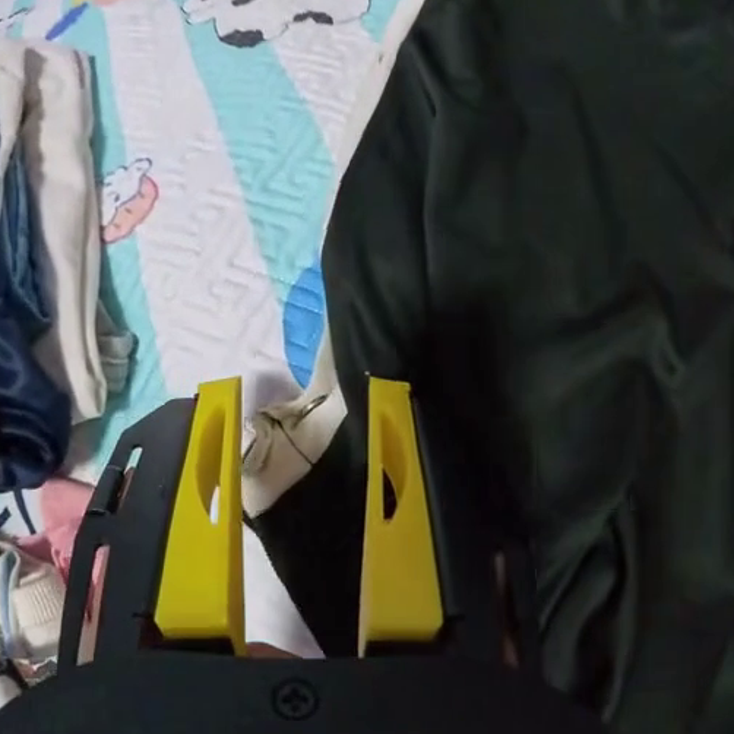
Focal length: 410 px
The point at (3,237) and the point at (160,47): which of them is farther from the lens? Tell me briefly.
The point at (160,47) lies farther out.
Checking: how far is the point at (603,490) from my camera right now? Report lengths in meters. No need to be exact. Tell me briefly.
Depth: 0.17 meters.
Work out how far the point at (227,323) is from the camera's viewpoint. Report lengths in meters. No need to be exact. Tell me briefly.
Somewhere near 0.25 meters.
